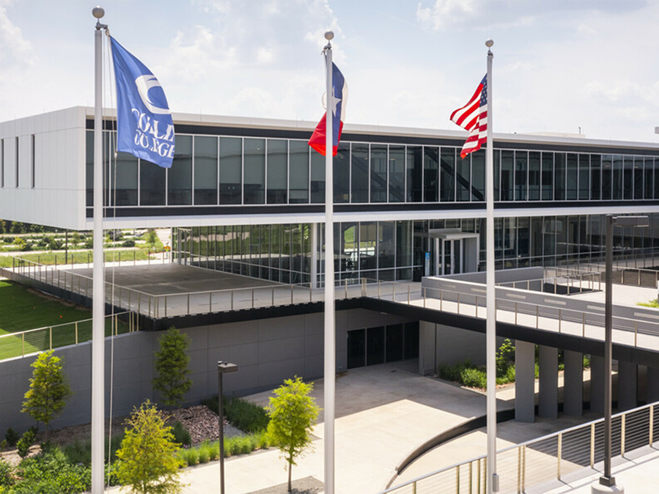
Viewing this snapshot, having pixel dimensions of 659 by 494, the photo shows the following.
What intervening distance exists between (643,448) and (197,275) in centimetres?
2471

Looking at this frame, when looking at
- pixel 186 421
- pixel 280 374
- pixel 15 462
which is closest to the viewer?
pixel 15 462

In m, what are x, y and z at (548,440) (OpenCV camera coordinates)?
(5.79, 5.10, 18.96)

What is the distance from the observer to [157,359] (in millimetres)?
24382

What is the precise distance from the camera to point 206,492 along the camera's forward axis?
18.5 metres

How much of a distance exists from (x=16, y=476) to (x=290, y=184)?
51.8 ft

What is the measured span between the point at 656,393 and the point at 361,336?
39.5 feet

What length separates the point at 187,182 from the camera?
2707 cm

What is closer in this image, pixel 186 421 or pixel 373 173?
pixel 186 421

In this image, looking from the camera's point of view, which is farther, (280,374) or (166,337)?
(280,374)

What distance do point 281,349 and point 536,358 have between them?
13.1 meters

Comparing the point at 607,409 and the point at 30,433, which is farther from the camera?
the point at 30,433

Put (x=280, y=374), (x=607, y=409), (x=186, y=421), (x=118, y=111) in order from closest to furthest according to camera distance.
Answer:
(x=118, y=111) < (x=607, y=409) < (x=186, y=421) < (x=280, y=374)

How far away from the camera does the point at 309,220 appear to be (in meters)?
30.1

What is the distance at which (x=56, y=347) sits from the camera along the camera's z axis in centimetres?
2371

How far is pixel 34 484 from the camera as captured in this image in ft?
58.5

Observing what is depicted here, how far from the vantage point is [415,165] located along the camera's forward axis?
34.3 metres

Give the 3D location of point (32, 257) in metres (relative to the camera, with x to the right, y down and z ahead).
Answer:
(-25.71, 0.92, 60.69)

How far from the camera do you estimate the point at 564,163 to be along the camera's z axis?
4083cm

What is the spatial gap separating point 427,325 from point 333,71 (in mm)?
18879

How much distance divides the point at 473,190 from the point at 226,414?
1855 centimetres

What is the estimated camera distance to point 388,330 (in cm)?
3304

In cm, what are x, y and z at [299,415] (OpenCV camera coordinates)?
(-81, 456, 1914)
